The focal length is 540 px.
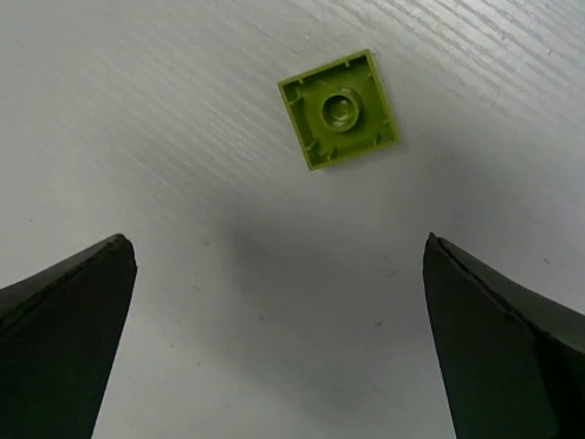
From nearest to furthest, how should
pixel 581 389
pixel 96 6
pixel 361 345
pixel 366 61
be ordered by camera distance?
pixel 581 389
pixel 366 61
pixel 96 6
pixel 361 345

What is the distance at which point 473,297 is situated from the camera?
0.111 metres

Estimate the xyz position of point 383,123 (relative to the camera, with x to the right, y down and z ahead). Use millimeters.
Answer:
(30, -32, 179)

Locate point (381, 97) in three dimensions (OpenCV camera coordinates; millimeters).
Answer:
(29, -39, 172)

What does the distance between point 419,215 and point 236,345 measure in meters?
0.096

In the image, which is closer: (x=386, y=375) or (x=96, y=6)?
(x=96, y=6)

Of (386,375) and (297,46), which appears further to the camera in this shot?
(386,375)

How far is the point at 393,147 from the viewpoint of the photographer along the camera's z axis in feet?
0.649

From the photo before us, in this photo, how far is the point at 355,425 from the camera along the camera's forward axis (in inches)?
9.36

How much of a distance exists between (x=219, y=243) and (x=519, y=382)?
15.0 centimetres

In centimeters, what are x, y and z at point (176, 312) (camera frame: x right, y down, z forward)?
(-5.0, 4.0, 23.7)

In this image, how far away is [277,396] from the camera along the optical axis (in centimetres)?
24.0

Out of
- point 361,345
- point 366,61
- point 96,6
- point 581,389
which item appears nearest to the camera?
point 581,389

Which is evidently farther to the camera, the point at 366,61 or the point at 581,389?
the point at 366,61

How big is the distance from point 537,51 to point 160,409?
217mm

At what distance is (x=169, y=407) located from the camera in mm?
253

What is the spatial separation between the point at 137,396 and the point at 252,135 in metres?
0.136

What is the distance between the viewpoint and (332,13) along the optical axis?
0.614ft

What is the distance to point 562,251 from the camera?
19.8 cm

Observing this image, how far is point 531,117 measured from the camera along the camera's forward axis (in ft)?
0.609

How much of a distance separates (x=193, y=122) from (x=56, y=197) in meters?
0.071

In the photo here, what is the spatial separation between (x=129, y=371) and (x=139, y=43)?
0.477ft

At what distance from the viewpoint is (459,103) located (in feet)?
0.619
